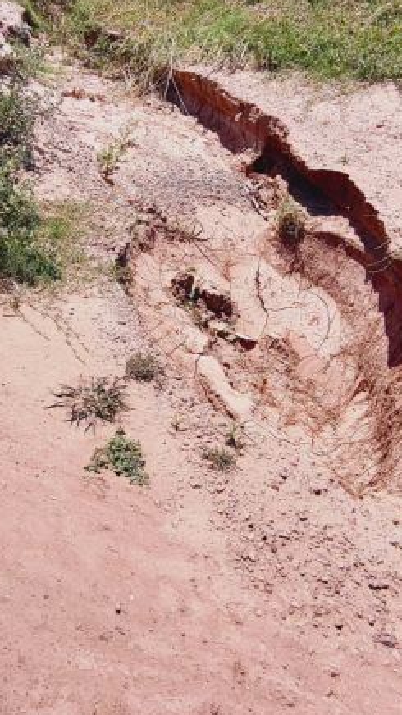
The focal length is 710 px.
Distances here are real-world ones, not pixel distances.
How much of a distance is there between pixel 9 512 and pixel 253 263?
4385 mm

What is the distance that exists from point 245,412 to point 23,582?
1.94 metres

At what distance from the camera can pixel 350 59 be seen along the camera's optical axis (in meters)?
8.79

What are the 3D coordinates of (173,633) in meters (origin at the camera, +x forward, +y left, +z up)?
(3.10, 0.12, -1.15)

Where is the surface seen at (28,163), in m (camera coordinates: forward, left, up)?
(6.49, 1.61, 1.82)

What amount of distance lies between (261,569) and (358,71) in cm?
703

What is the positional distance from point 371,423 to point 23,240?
9.42 feet

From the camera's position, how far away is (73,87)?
9.15 meters

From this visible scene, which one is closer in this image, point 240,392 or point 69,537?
point 69,537

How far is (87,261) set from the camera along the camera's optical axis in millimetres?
5404

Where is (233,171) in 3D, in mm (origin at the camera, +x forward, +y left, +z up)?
(8433, -393, 2243)

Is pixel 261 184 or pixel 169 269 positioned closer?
pixel 169 269

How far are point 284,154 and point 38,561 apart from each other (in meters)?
5.97

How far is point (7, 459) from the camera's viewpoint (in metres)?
3.68

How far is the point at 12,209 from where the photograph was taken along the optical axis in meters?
5.38

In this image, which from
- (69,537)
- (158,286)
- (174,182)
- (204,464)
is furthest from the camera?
(174,182)

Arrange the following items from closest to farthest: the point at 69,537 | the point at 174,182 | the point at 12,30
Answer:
the point at 69,537 → the point at 174,182 → the point at 12,30

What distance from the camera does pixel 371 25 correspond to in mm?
9676

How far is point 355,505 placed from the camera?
406cm

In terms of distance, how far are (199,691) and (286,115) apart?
6.85 m

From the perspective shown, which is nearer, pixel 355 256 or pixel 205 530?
pixel 205 530

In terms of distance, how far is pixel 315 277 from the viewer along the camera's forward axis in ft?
23.0

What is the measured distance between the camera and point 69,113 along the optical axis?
27.0 ft
